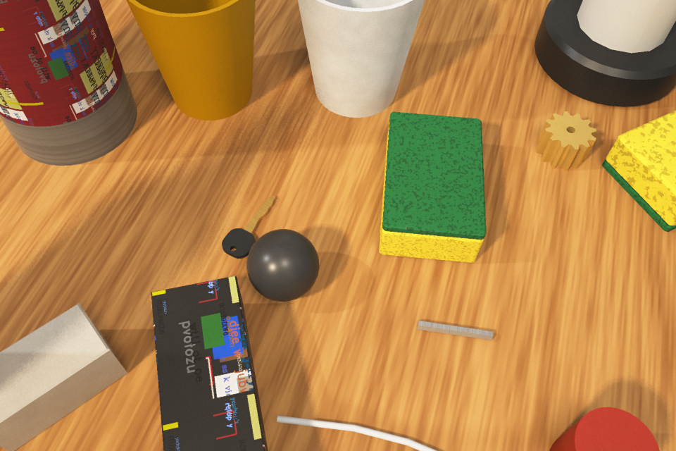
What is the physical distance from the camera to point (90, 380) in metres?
0.328

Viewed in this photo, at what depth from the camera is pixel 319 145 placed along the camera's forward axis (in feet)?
1.462

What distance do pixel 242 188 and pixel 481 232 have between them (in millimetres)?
163

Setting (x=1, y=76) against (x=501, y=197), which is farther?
(x=501, y=197)

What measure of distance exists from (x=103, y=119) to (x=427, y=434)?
288mm

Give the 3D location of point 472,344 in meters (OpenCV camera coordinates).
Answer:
(0.079, 0.070, 0.363)

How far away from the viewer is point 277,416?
33.8 cm

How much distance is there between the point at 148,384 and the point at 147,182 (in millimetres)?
144

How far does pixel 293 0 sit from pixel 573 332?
0.357 m

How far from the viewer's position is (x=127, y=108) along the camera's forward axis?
0.437m

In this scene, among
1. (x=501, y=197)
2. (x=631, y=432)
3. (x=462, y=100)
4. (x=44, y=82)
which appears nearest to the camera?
(x=631, y=432)

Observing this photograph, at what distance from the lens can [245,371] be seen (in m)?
0.314

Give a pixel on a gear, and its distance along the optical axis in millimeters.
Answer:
(565, 140), 421 millimeters

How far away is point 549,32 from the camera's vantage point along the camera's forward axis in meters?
0.470

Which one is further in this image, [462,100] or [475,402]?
[462,100]

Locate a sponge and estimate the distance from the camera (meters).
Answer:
[433, 188], 0.383 meters

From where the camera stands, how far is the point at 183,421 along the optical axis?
300mm

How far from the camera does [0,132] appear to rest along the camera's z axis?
448mm

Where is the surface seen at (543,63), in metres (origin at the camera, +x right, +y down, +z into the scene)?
(0.161, -0.127, 0.486)
